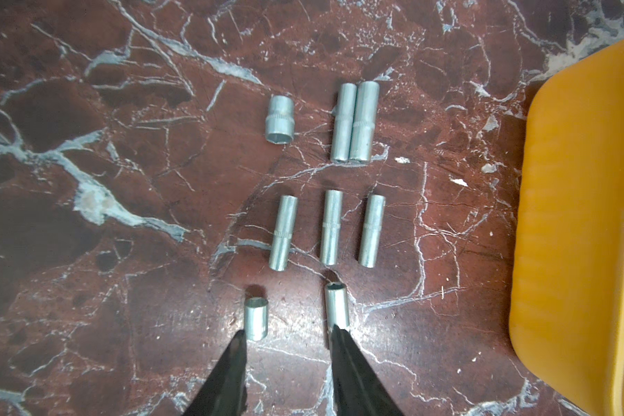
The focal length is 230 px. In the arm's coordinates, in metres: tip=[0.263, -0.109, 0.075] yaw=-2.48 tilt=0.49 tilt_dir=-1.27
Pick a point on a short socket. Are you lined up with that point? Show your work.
Short socket: pixel (280, 107)
Going straight down, the gripper lands at: (273, 285)
Offset right in the image ≈ 0.003 m
Offset up in the image ≈ 0.106 m
Image right, in the arm's axes = (cos(yaw), sin(yaw)) = (cos(-2.48), sin(-2.48)) = (-0.789, -0.614)
Image up, in the arm's axes = (-sin(yaw), cos(yaw)) = (0.614, -0.789)
Move = offset right · image right + offset up · image up = 0.003 · (-0.789, -0.614) + 0.106 · (0.614, -0.789) = (0.063, -0.085) m
Goal = tip + move = (0.263, -0.109) + (0.063, -0.085) = (0.326, -0.194) m
Length of the move = √(0.063² + (-0.085)²) = 0.106 m
Lined up (within 0.02 m)? 0.106 ≥ 0.02, so no
